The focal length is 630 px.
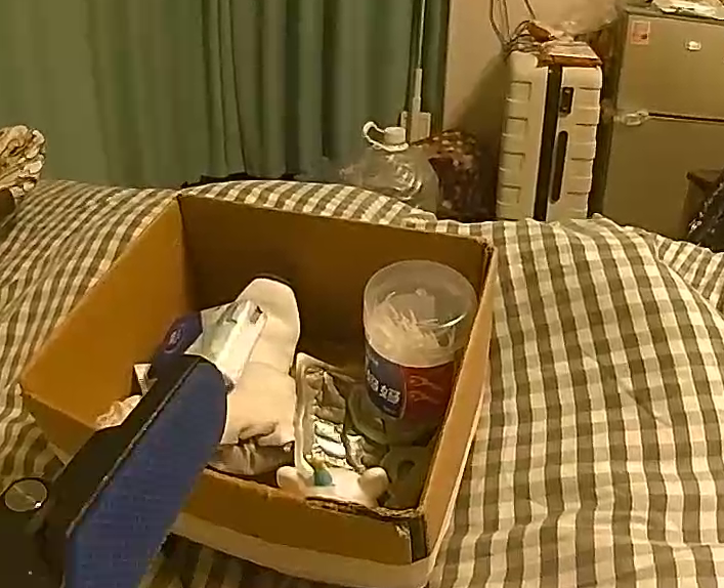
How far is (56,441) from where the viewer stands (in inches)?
11.92

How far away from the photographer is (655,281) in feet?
1.242

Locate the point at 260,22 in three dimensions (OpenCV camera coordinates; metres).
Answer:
(-0.398, -0.959, 2.125)

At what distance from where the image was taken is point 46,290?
479mm

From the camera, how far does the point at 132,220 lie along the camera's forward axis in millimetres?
515

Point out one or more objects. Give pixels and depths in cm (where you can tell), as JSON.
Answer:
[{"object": "open cardboard box", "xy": [297, 532], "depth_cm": 26.5}, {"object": "clear cotton-swab jar", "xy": [414, 348]}]

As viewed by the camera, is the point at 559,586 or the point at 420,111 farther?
the point at 420,111

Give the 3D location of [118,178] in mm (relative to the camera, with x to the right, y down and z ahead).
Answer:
(-736, -309, 1766)

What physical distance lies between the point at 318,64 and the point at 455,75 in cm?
49.9

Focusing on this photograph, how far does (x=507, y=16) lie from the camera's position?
1907 mm

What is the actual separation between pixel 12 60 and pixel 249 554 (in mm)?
1334

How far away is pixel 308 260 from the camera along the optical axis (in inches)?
15.98

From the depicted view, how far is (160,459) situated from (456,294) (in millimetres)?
264

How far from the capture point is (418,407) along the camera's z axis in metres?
0.357

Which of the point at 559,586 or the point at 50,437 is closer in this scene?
the point at 559,586

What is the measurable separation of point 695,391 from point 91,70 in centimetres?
165.3

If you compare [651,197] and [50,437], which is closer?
[50,437]

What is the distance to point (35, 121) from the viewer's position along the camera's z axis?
1.340 meters
